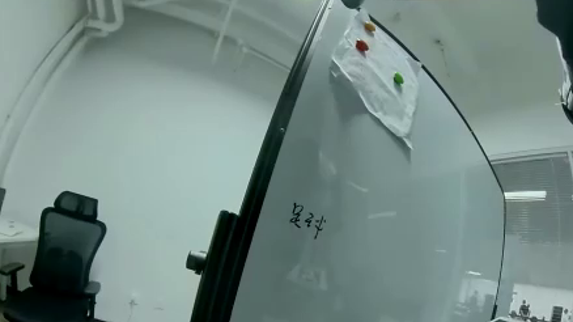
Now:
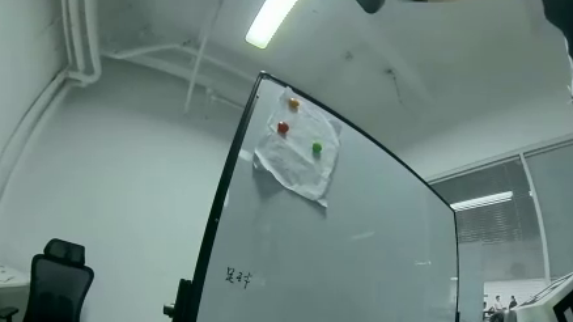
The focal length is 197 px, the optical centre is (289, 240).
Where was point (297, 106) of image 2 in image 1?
[373, 31]
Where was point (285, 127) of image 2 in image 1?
[364, 46]
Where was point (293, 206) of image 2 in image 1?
[377, 137]
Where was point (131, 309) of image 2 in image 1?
[144, 267]
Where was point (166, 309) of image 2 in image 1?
[193, 260]
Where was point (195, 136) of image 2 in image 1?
[223, 89]
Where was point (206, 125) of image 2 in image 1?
[235, 78]
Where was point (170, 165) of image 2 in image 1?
[195, 118]
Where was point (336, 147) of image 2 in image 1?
[416, 86]
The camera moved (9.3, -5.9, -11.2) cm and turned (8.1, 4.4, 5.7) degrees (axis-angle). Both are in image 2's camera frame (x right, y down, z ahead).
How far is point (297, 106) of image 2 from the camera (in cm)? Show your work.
Match in image 1: (373, 31)
Lens distortion: too large to triangulate
Depth by eye ~ 47.6 cm
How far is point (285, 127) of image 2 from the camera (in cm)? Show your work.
Match in image 1: (364, 46)
Lens distortion: too large to triangulate
Depth by eye ~ 43.9 cm
